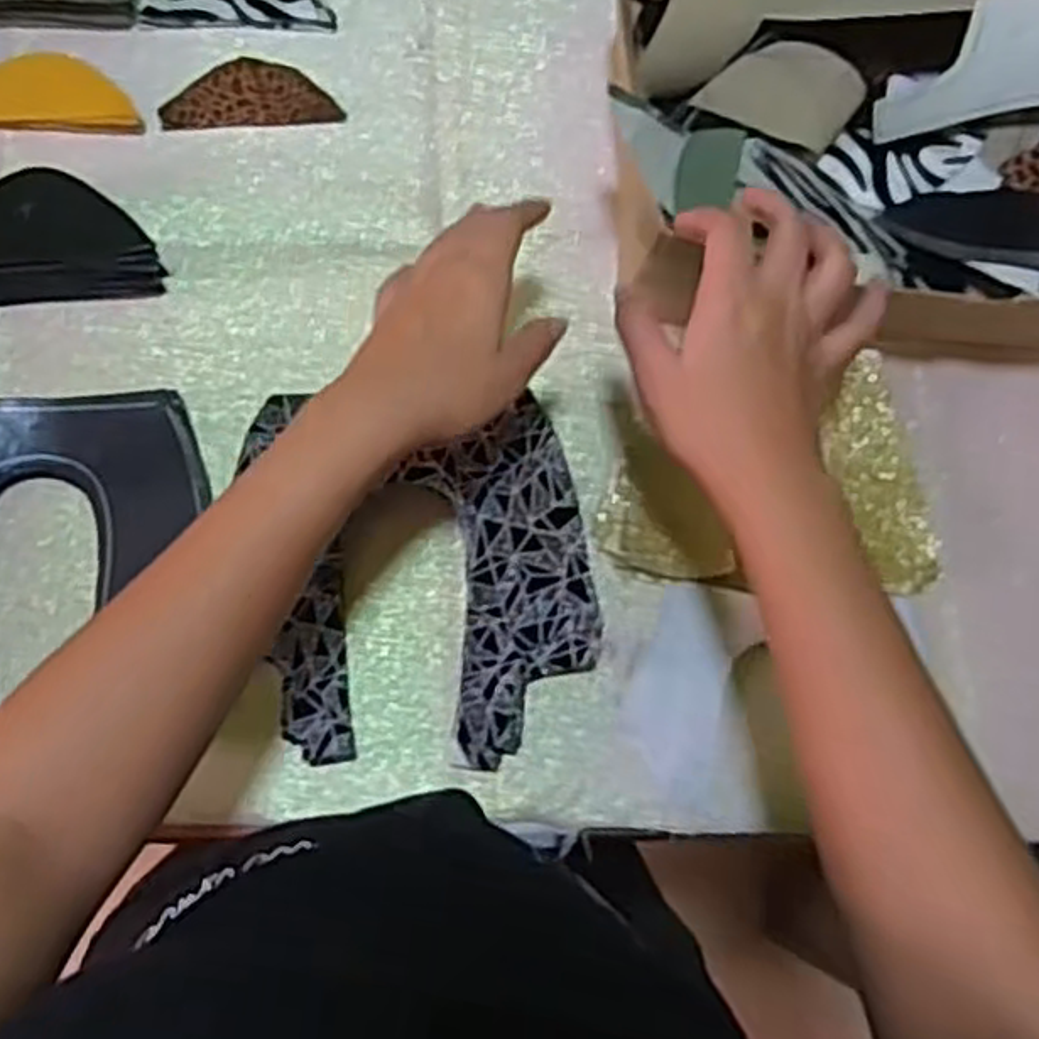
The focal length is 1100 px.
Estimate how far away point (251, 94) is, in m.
0.658
